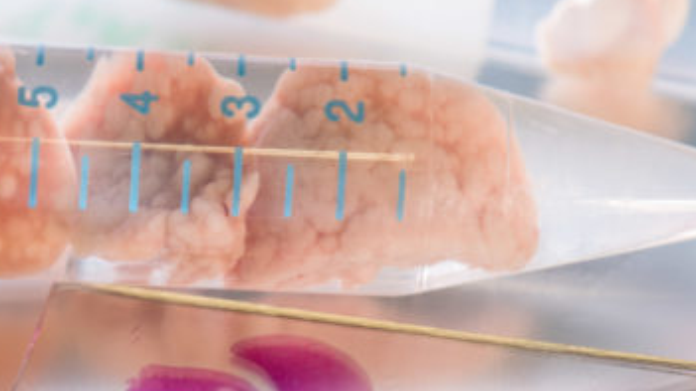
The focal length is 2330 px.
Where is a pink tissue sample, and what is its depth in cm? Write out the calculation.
Pixel: (371, 181)
Opposite edges: (260, 185), (526, 173)
Size in the image = √((526 − 260)² + (185 − 173)²) = 266 px
Physical size ≈ 1.7 cm
Depth = focal length × physical size ÷ size in the image = 2330 × 1.7 ÷ 266 = 14.9 cm
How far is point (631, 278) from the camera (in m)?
0.167
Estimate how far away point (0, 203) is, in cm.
15.2
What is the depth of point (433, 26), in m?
0.199
